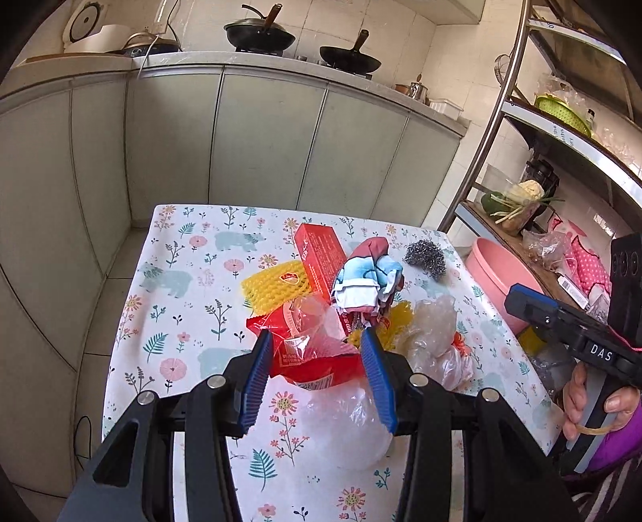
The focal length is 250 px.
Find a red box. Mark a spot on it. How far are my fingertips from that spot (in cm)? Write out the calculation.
Where the fingertips would meet: at (319, 338), depth: about 13.1 cm
Red box: at (321, 253), depth: about 26.0 cm
Forward = object depth - fingertip depth = 26.0 - 13.1 = 12.9 cm
Right of the fingertips: about 0.2 cm
Down from the fingertips: about -5.6 cm
Total distance = sqrt(forward^2 + right^2 + down^2) = sqrt(12.9^2 + 0.2^2 + (-5.6)^2) = 14.1 cm
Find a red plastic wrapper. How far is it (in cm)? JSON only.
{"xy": [309, 353], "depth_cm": 12.8}
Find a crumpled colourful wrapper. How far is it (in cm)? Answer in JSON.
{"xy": [369, 281], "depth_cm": 15.2}
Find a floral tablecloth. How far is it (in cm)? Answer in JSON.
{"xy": [181, 281], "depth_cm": 23.0}
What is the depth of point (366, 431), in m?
0.127
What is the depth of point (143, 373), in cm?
14.8
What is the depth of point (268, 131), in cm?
82.2
